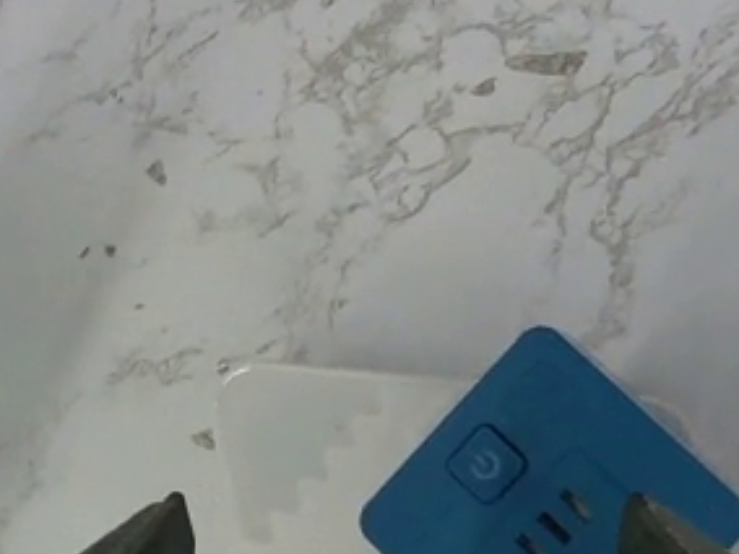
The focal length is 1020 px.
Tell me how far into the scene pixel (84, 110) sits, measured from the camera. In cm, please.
41.1
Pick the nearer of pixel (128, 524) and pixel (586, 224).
pixel (128, 524)
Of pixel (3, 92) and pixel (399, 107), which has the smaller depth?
pixel (399, 107)
